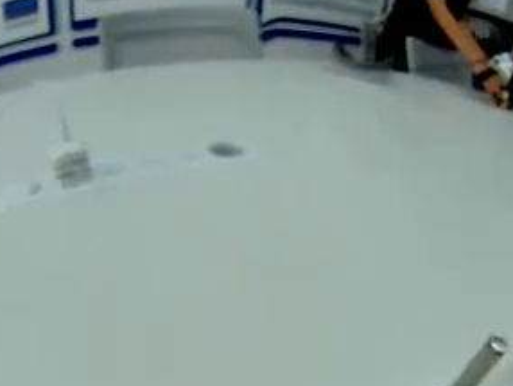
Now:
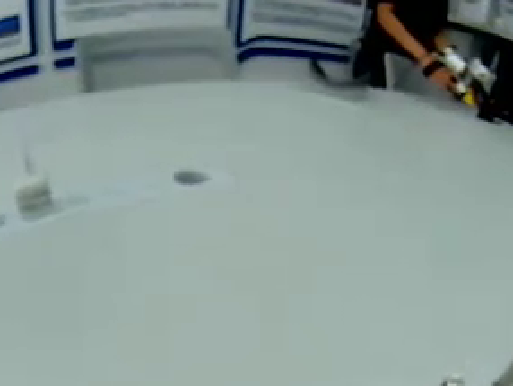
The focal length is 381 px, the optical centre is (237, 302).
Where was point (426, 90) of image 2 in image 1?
[447, 76]
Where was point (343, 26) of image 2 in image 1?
[362, 9]
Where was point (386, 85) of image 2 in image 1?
[408, 69]
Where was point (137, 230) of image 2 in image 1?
[178, 198]
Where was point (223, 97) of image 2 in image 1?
[250, 76]
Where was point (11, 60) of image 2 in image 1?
[30, 39]
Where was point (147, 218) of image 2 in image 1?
[188, 186]
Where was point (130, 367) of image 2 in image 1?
[181, 326]
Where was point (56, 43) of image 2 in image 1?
[75, 23]
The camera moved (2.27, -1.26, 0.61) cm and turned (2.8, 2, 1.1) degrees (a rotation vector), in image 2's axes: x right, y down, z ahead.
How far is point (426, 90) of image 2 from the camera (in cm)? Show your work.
Match in image 1: (447, 76)
Lens distortion: too large to triangulate
Estimated depth ≈ 120.1 cm
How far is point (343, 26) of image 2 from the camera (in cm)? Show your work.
Match in image 1: (362, 9)
Lens distortion: too large to triangulate
Estimated depth ≈ 193.9 cm
